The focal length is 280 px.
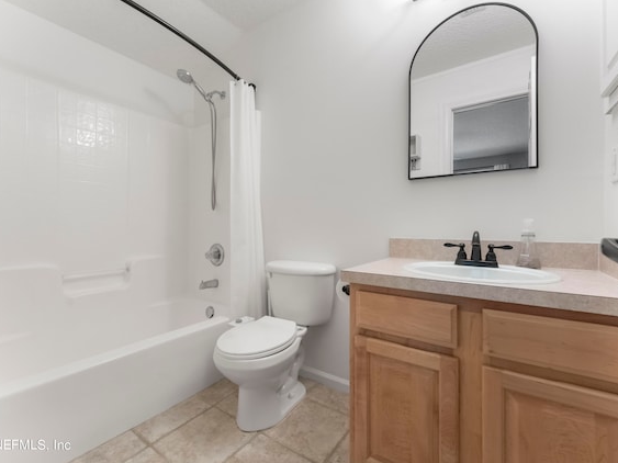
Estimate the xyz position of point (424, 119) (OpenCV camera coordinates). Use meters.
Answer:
(0.56, -0.55, 1.39)

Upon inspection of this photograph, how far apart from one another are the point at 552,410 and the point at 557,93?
1148 millimetres

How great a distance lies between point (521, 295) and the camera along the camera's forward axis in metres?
0.74

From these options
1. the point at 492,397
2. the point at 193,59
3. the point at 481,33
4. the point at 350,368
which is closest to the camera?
the point at 492,397

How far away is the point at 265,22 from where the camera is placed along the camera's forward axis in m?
1.92

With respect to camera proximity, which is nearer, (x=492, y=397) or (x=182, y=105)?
(x=492, y=397)

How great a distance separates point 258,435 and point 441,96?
181 centimetres

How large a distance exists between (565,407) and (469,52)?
138 centimetres

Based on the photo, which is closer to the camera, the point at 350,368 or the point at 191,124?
the point at 350,368

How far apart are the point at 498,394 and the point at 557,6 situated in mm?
1471

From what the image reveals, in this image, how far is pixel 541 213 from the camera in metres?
1.17

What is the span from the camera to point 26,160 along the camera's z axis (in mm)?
1592

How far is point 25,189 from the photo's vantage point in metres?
1.59

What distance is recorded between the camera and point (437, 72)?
137 centimetres

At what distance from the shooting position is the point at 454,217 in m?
1.33

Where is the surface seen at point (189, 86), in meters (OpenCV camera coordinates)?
(-1.06, -1.28, 2.43)

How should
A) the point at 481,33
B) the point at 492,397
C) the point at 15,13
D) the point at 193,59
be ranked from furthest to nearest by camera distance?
the point at 193,59 → the point at 15,13 → the point at 481,33 → the point at 492,397

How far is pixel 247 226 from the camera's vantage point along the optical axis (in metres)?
1.79

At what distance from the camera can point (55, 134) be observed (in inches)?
67.0

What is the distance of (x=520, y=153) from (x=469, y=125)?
0.79 feet

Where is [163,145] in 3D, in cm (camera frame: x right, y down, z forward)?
(-120, -70, 225)

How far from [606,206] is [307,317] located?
1.35 meters

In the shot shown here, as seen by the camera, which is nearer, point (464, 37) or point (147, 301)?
point (464, 37)
